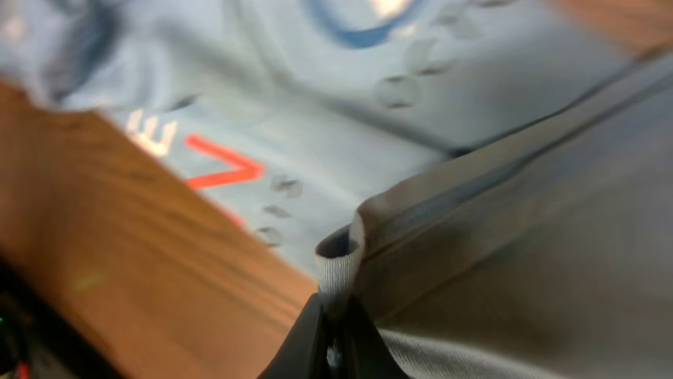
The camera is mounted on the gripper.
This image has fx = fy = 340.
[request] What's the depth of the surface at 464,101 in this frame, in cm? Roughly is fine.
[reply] ~14 centimetres
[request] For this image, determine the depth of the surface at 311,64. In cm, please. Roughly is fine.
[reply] ~16 centimetres
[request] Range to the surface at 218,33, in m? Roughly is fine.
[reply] ~0.18 metres
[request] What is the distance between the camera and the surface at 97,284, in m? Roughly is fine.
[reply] ~0.30 metres
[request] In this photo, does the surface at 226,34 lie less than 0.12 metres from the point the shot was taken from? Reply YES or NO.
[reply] NO
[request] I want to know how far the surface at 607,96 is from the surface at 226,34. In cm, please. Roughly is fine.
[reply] ~17 centimetres
